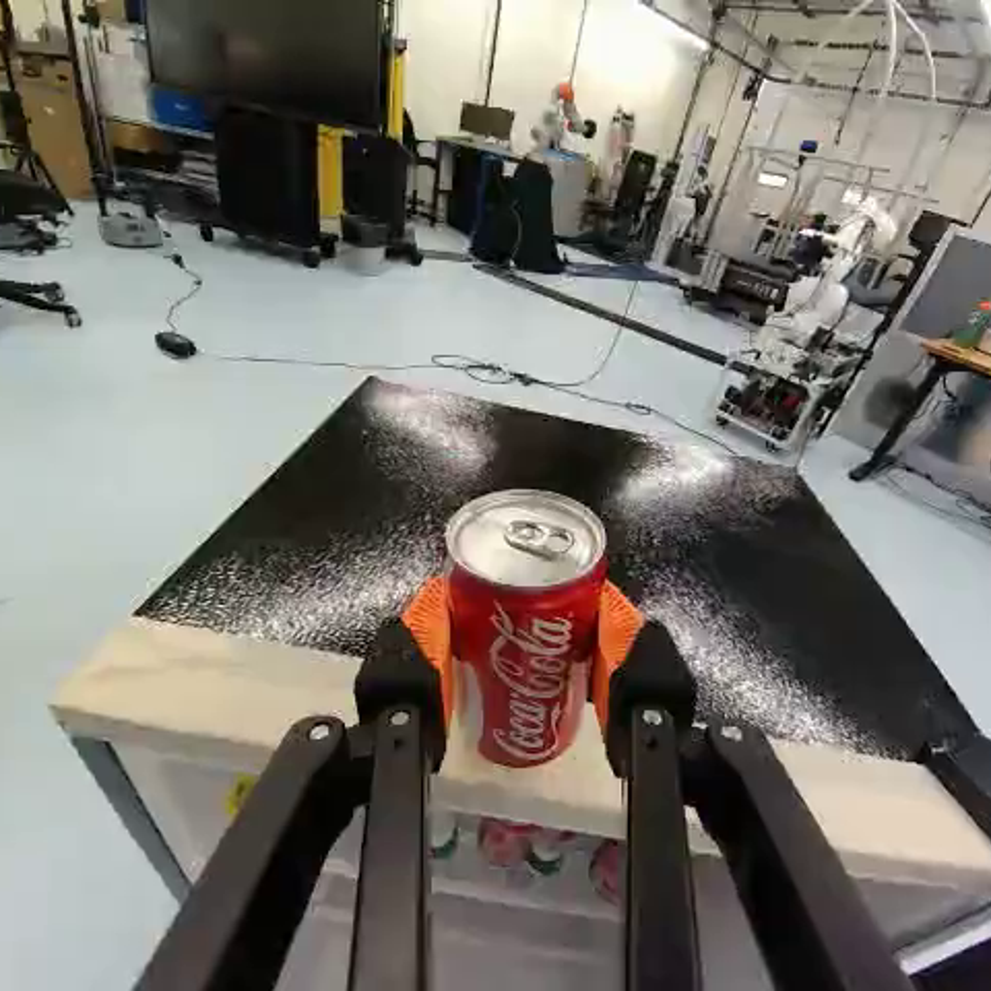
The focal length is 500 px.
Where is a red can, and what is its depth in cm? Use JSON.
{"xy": [525, 548], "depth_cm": 17.8}
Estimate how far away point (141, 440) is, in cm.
163.4
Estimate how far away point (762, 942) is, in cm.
10.0
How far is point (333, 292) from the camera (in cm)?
340.1
